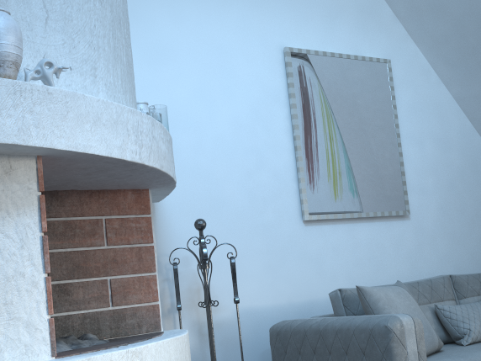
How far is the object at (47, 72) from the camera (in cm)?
265.4
